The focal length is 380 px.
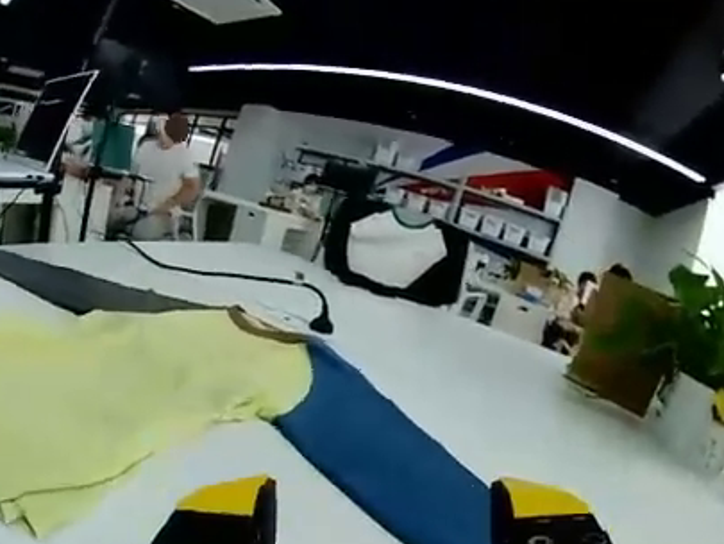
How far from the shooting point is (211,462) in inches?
8.53

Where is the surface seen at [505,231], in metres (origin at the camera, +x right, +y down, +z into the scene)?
(1.907, -0.570, 4.805)

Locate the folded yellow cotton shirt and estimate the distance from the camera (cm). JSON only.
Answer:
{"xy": [84, 396], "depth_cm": 21.9}

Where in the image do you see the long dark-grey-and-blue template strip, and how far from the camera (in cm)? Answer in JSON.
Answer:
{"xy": [381, 466], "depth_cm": 26.6}

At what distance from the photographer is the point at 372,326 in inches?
26.76

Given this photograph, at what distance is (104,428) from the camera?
19.7 cm

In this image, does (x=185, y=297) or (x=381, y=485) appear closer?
(x=381, y=485)

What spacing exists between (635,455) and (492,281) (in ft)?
9.442

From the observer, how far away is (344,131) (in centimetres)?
585.7

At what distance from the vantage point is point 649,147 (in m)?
2.917

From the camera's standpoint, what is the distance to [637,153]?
11.301ft

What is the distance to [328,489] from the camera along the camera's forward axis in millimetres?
229

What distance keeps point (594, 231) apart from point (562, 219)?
494 mm

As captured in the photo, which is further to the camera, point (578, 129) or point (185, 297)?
point (578, 129)

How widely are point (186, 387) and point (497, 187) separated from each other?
17.391 feet

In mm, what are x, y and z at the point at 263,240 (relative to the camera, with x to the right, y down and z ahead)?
(-952, -313, 3572)

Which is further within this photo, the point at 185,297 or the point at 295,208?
the point at 295,208

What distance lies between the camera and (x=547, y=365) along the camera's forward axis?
78.0 centimetres

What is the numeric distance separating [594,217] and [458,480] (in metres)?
5.279
